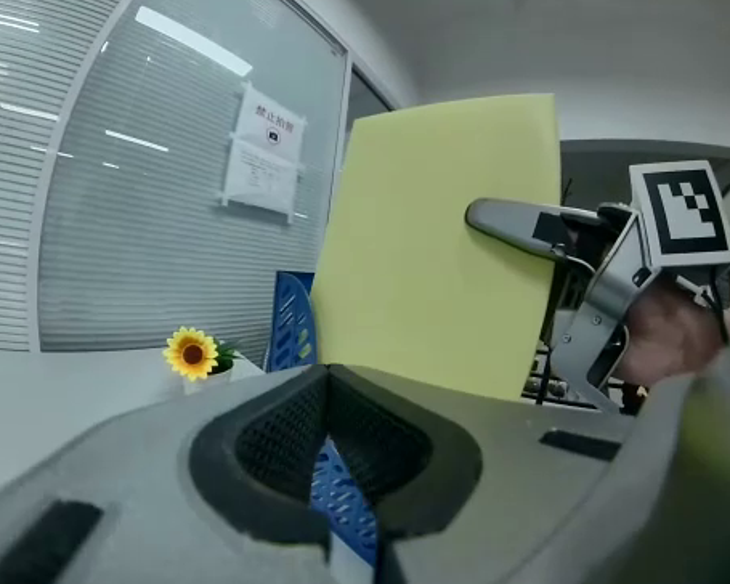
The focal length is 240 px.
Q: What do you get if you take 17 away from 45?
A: Taking 17 away from 45 leaves 28.
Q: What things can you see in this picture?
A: Yellow folder or sheet, sunflower in a pot, blue holder, grippers, marker cube, wall notice, hand
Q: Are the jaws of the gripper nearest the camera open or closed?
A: Closed, or nearly so
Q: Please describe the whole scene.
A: A gripper's dark jaws are in the foreground, and a second gripper on the right, with a black and white marker on it, is at a large pale yellow sheet or folder. A blue holder with slots stands behind the yellow item, and a small potted sunflower sits on a white table to the left. Behind them is a glass partition with blinds and a paper notice.
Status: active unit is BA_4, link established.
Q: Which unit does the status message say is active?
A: BA_4
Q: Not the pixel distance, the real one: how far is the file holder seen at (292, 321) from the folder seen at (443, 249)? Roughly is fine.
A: 20cm
